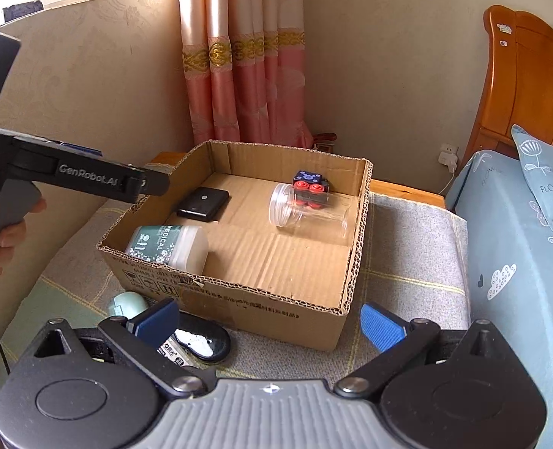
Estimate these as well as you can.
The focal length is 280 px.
In this image, the depth of the white lid at 281,205 is roughly 0.32 meters.
In this image, the depth of the grey checked cloth at 406,265 is roughly 0.33 meters.
In this image, the depth of the white bottle labelled MEDICAL at 169,244 is roughly 0.28 meters.
In this image, the depth of pixel 496,204 is roughly 0.67 meters.
In this image, the depth of the open cardboard box at 243,303 is roughly 0.23 meters.
In this image, the depth of pixel 58,219 is roughly 0.36 meters.
The estimated depth of the flat black case at 204,202 from the camera is 0.38 meters.
The vector from pixel 388,288 to the white lid at 281,205 has a length of 0.16 meters.
